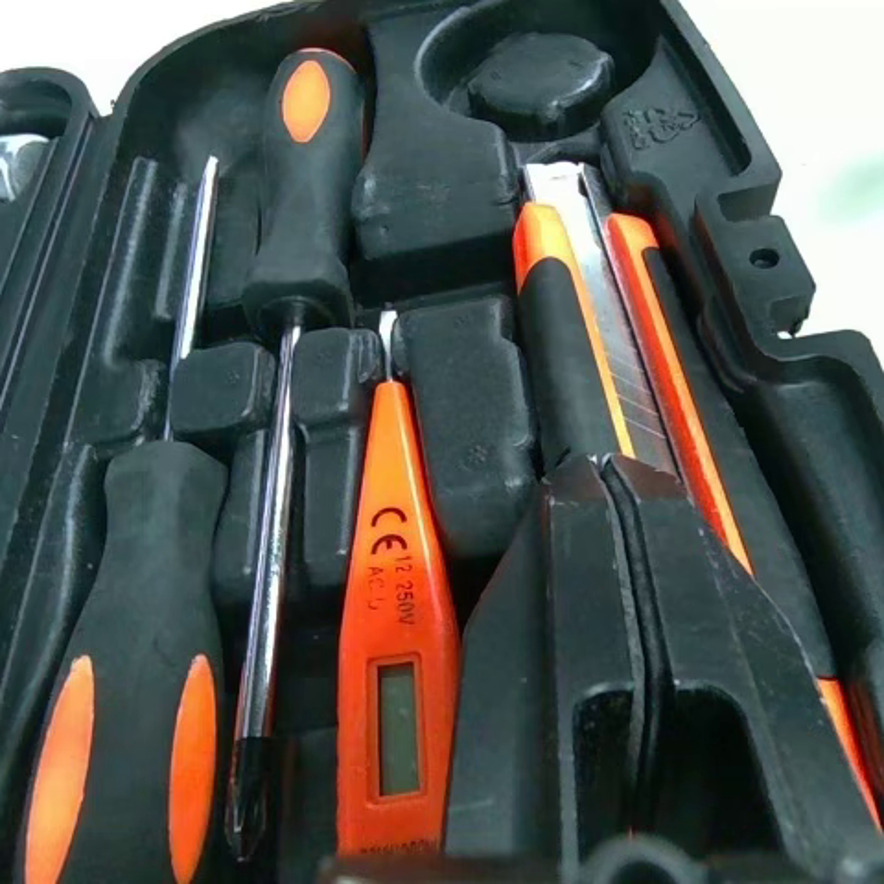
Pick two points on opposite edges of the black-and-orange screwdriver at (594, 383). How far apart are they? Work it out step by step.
True size: about 2.6 cm
Edge pixels: (536, 401), (678, 359)
Size in the image = sqrt((678 - 536)^2 + (401 - 359)^2) = 148 px
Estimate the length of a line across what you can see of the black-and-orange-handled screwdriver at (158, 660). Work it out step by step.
True size: about 2.2 cm
Edge pixels: (66, 649), (220, 668)
Size in the image = sqrt((220 - 66)^2 + (668 - 649)^2) = 155 px
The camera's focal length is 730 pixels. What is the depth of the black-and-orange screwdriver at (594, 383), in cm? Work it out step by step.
Depth = focal length * true size / size in the image = 730 * 2.6 / 148 = 12.8 cm
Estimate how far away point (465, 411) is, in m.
0.118
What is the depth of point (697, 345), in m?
0.127
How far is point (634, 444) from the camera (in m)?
0.113
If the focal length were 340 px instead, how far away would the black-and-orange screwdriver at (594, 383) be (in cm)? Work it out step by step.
Depth = focal length * true size / size in the image = 340 * 2.6 / 148 = 6.0 cm
